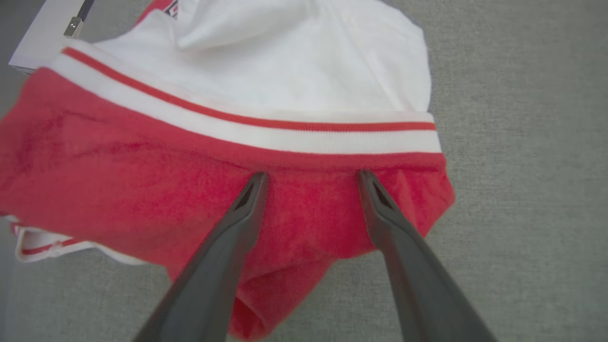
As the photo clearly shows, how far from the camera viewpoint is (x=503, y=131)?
0.417 ft

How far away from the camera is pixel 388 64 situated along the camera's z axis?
10.5cm

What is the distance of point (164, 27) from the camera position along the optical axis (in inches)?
3.74

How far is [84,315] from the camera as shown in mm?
129

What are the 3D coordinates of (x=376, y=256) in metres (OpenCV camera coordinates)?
(0.038, 0.049, 0.120)

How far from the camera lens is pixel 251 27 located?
10.1cm

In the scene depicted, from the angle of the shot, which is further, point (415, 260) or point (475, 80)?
point (475, 80)

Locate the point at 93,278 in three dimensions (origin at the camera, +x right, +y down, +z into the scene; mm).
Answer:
(-126, 69, 133)

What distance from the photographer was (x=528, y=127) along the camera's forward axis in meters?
0.13

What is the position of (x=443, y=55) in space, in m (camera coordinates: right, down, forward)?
(0.087, -0.066, 0.141)

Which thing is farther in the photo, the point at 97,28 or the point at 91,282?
the point at 97,28

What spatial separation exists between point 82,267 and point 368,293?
17.0cm

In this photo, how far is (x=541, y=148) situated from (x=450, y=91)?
0.06 metres

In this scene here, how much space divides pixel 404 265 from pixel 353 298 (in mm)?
66

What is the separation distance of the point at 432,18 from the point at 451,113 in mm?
68

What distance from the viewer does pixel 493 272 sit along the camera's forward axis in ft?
0.37

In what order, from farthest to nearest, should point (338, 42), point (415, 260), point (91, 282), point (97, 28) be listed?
point (97, 28), point (91, 282), point (338, 42), point (415, 260)

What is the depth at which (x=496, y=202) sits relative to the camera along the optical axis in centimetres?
12.0

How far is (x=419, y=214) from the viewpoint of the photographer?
0.10 meters

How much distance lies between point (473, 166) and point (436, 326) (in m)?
0.10

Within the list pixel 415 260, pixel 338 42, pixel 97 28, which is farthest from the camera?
pixel 97 28

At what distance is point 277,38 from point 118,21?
0.583 feet

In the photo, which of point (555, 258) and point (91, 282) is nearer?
point (555, 258)
